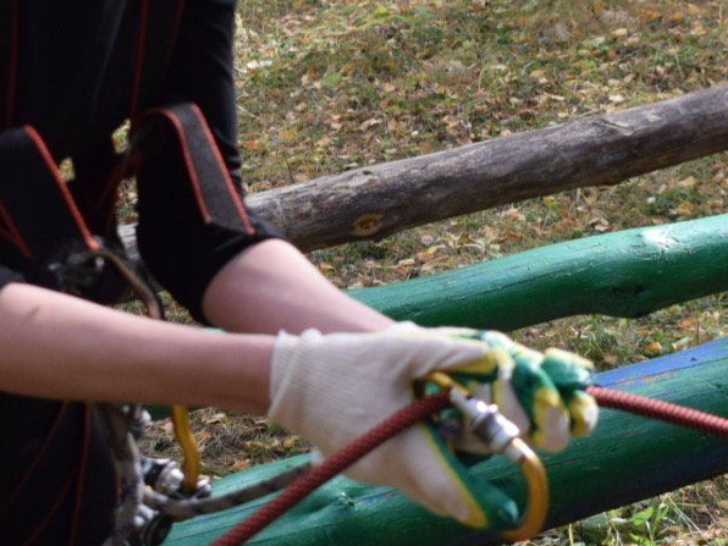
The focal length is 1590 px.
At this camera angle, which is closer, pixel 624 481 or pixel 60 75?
pixel 60 75

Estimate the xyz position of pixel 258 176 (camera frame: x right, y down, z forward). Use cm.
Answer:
(-43, -39, 646)

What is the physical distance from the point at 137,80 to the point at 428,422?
1.66 ft

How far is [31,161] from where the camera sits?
56.9 inches

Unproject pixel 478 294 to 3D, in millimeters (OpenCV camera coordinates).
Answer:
(255, 48, 3558)

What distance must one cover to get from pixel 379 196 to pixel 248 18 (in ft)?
16.4

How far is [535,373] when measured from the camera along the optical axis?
134 cm

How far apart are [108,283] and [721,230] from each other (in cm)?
243

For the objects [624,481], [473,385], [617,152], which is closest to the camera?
[473,385]

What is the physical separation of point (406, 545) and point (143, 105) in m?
1.27

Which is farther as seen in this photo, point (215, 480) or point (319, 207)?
point (319, 207)

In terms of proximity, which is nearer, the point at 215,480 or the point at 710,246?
the point at 215,480

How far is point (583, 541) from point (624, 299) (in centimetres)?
58

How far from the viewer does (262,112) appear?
730 cm

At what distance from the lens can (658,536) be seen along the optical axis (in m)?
3.78

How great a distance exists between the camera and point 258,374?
1391mm

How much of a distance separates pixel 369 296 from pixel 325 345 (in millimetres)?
2027

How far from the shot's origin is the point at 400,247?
5.67 metres

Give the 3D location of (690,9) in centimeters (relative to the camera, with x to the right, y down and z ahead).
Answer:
(152, -122, 731)

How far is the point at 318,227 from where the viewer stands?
4.13 meters

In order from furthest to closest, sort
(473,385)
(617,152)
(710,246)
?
(617,152) → (710,246) → (473,385)

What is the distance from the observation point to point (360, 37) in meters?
7.97

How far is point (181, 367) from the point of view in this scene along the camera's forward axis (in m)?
1.34
